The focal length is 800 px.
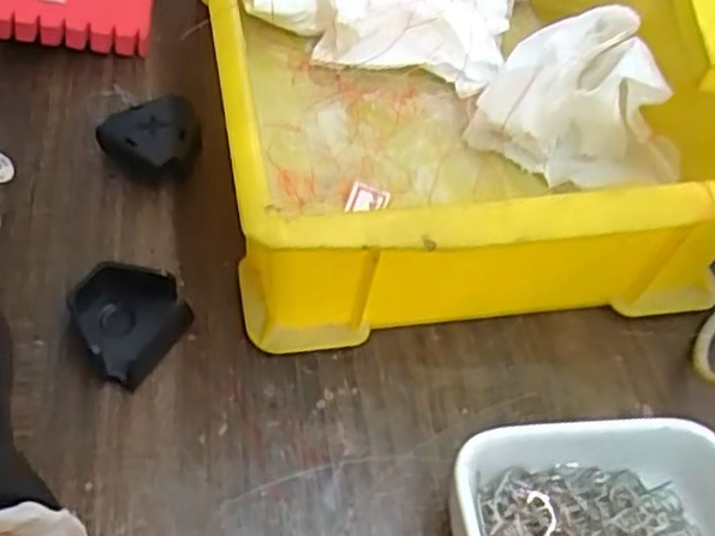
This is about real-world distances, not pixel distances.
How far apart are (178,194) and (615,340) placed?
172 mm

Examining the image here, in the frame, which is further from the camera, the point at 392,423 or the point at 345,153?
the point at 345,153

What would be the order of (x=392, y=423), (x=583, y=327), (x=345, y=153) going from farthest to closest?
(x=345, y=153) > (x=583, y=327) > (x=392, y=423)

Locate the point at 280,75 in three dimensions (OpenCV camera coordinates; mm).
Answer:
(-35, -88, 358)

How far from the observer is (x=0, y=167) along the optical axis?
1.031ft

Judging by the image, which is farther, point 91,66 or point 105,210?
point 91,66

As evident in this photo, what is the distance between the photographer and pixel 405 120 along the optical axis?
34.5 centimetres

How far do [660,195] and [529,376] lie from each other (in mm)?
81

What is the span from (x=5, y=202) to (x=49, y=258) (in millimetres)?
39

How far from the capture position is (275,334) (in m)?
0.275

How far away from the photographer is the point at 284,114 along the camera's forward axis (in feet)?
1.107

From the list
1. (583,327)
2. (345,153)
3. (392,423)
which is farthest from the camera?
(345,153)

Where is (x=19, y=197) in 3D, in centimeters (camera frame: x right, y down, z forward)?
(-13.7, -2.8, 31.1)

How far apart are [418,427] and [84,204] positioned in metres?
0.154

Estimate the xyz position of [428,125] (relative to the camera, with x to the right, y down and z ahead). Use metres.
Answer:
(0.030, -0.062, 0.349)

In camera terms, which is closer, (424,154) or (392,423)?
(392,423)

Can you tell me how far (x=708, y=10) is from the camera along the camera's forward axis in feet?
0.925

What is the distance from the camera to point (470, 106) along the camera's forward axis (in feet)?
1.107

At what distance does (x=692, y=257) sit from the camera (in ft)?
0.960

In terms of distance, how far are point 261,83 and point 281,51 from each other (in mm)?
26

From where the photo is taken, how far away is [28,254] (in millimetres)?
289

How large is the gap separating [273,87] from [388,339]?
131 mm

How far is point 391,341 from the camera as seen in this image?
292 mm
